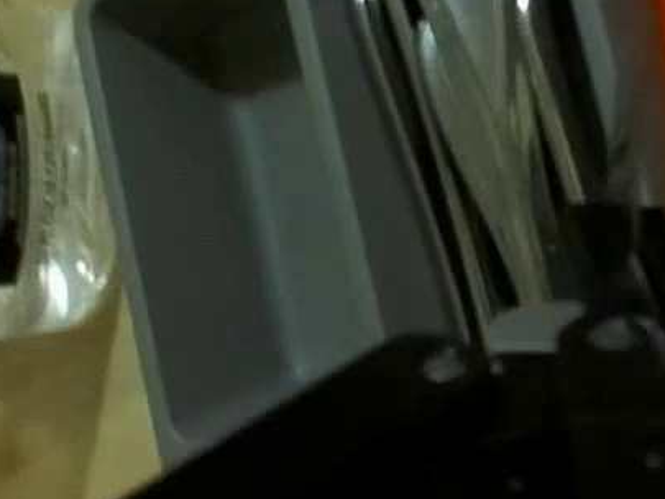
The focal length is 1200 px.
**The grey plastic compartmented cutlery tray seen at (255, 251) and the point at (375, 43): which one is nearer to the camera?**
point at (375, 43)

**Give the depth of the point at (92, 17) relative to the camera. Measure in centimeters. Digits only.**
29.9

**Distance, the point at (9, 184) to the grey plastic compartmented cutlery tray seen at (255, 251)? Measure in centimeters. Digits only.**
6.6

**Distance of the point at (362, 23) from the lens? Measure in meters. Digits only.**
0.264

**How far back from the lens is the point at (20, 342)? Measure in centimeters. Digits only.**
38.8

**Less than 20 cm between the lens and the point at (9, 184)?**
no

